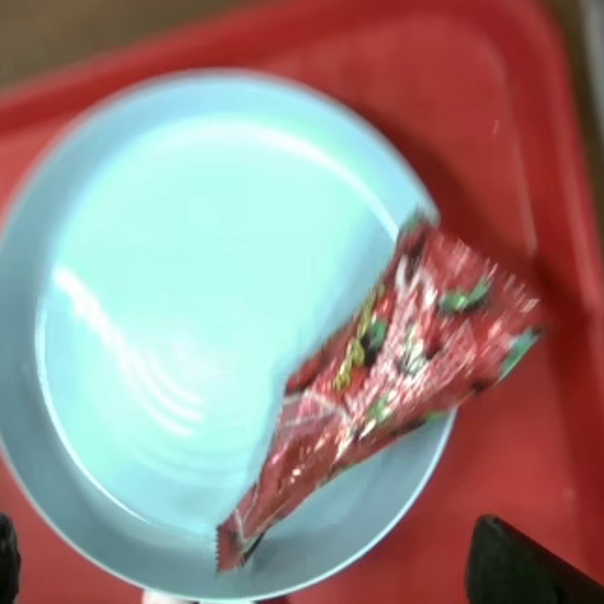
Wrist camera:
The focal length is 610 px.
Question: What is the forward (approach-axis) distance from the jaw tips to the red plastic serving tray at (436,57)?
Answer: 6.1 in more.

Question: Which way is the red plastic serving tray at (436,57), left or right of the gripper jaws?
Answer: Right!

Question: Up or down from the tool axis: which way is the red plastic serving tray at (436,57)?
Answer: You'd move up.

